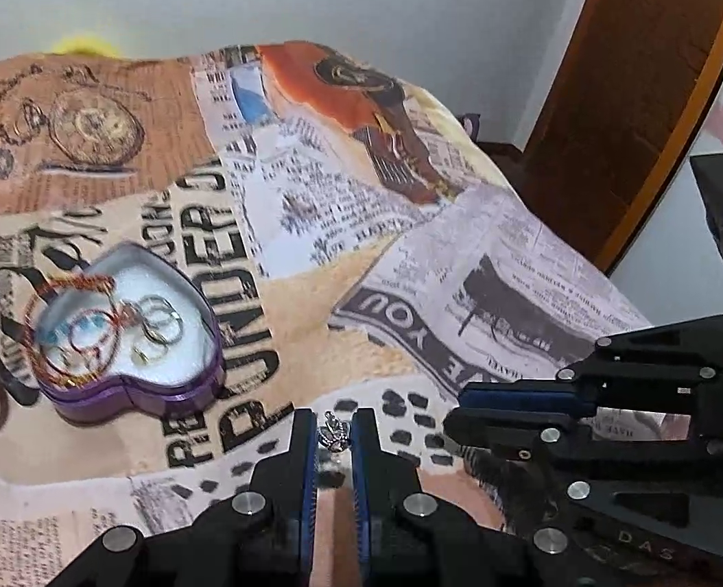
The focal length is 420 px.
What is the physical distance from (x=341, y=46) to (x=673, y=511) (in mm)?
1597

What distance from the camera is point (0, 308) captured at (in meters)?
0.187

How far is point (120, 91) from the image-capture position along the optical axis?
0.478 meters

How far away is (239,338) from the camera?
0.235 metres

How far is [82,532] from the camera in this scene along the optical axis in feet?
0.427

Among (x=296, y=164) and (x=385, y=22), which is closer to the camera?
(x=296, y=164)

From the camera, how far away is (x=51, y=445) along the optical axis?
158 mm

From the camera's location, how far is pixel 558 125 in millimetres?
1870

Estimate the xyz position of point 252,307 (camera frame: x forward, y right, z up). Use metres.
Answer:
(0.251, -0.067, -0.008)

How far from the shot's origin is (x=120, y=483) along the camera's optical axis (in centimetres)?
15.7

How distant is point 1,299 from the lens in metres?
0.190

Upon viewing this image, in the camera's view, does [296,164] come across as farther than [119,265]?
Yes

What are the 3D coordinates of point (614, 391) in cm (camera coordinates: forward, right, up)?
(14.8, 10.5, -3.9)

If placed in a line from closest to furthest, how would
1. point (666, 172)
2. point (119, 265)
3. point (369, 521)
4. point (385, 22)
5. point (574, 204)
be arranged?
point (369, 521)
point (119, 265)
point (666, 172)
point (385, 22)
point (574, 204)

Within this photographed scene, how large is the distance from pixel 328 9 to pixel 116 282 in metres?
1.410

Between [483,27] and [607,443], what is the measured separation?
191.8cm

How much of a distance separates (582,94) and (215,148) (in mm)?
1918

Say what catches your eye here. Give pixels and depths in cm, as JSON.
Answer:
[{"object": "purple heart-shaped tin", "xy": [129, 354], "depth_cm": 18.5}, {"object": "small silver earring", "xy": [334, 425], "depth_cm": 17.0}]
